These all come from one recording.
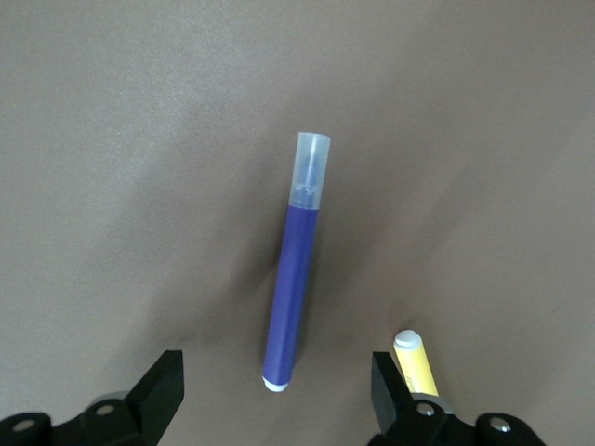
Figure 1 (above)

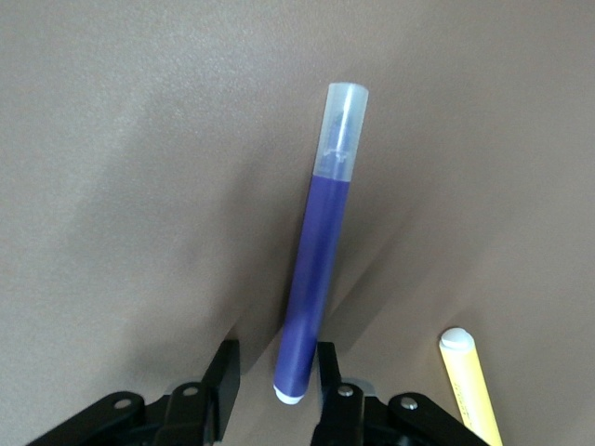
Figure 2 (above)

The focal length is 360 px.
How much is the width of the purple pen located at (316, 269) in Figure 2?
Roughly 1.5 cm.
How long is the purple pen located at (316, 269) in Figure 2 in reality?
I'd guess 13.2 cm.
